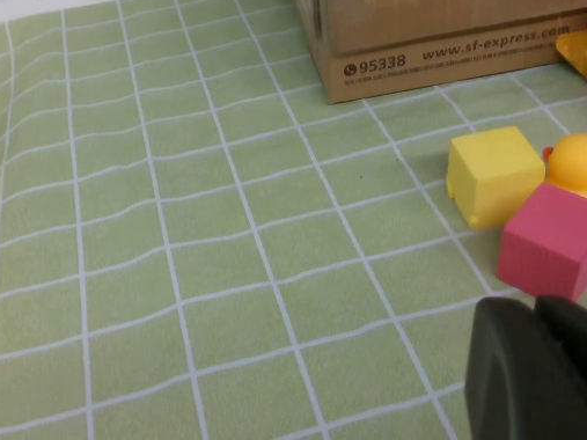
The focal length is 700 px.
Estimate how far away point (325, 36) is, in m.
0.432
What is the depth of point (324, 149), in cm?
43.8
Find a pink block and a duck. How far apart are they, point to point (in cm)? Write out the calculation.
Pink block: at (556, 237), depth ≈ 31.2 cm
Duck: at (581, 161), depth ≈ 34.3 cm
Offset across the image ≈ 4.3 cm
Depth offset = 34.3 − 31.2 = 3.1 cm
Straight-line distance = √(offset across the image² + depth offset²) = √(4.3² + 3.1²) = 5.3 cm
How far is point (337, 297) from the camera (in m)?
0.349
